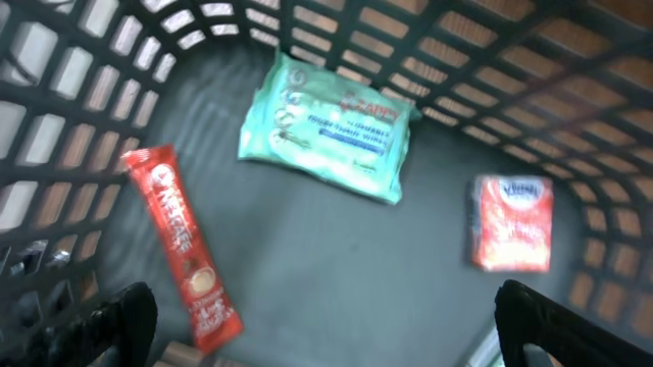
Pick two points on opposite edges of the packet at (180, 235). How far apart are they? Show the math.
Physical size ≈ 15.5 cm
Opposite edges: (146, 149), (223, 342)
Size in the image = √((223 − 146)² + (342 − 149)²) = 208 px
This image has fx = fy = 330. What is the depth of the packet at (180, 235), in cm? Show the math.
Distance = focal length × physical size / size in the image = 330 × 15.5 / 208 = 24.6 cm
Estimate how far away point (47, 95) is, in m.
0.156
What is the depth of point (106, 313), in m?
0.073
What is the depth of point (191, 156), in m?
0.257
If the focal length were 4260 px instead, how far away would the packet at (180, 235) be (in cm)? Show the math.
Distance = focal length × physical size / size in the image = 4260 × 15.5 / 208 = 317.5 cm
